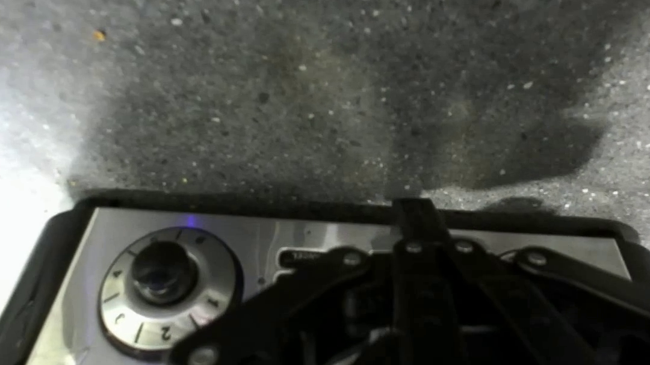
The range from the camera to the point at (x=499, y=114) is 0.15 meters.
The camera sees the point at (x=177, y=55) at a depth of 0.14 meters.
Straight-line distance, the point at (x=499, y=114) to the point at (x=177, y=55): 0.11 meters.
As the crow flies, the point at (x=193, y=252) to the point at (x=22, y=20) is 0.09 meters.
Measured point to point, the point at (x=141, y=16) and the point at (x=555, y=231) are 0.19 meters apart.
